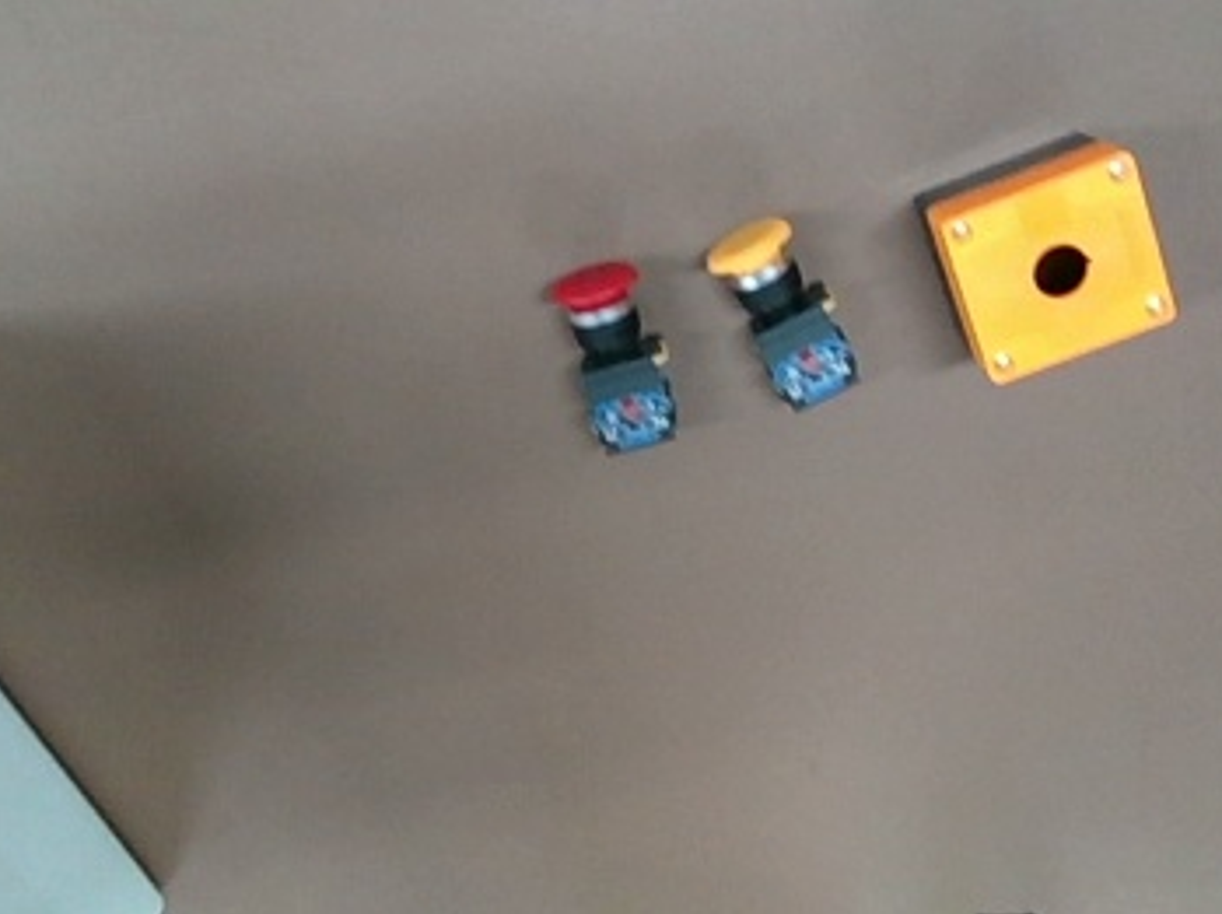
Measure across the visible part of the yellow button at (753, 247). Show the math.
Physical size ~ 3.6 cm
Endpoints: (710, 264), (792, 233)
Size in pixels = sqrt((792 - 710)**2 + (264 - 233)**2) = 88 px
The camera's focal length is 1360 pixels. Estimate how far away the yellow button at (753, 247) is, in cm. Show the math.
Depth = focal length * physical size / size in pixels = 1360 * 3.6 / 88 = 55.6 cm
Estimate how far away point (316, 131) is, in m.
0.565
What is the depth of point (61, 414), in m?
0.609
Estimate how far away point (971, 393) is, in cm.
60.8
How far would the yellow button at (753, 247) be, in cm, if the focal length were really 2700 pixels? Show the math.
Depth = focal length * physical size / size in pixels = 2700 * 3.6 / 88 = 110.5 cm
